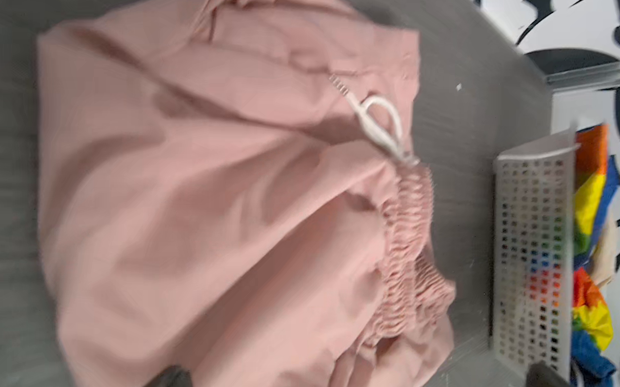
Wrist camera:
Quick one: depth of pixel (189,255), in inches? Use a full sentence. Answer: From the viewpoint of this photo, pixel (189,255) is 6.8 in away.
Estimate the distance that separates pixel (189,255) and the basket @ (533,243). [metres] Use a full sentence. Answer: The distance from pixel (189,255) to the basket @ (533,243) is 0.402 m.
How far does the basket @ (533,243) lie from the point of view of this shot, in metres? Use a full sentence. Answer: From the viewpoint of this photo, the basket @ (533,243) is 0.396 m away.
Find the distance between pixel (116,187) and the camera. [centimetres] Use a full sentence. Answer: Pixel (116,187) is at a depth of 15.7 cm.
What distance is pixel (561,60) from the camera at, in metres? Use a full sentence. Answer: The depth of pixel (561,60) is 0.594 m.
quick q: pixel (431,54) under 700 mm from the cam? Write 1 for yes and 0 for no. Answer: 1
